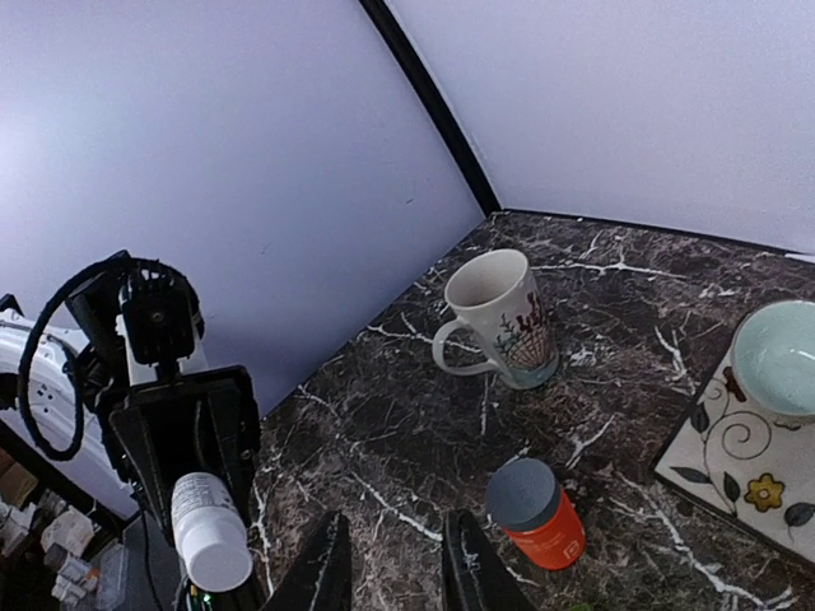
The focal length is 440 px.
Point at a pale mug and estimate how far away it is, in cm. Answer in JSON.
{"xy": [501, 318], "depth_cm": 40.8}
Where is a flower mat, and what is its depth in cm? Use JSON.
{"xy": [745, 471], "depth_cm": 25.5}
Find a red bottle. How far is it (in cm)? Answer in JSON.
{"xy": [535, 512], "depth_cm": 25.0}
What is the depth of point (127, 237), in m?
0.597
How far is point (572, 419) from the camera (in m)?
0.410
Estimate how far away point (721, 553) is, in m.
0.229
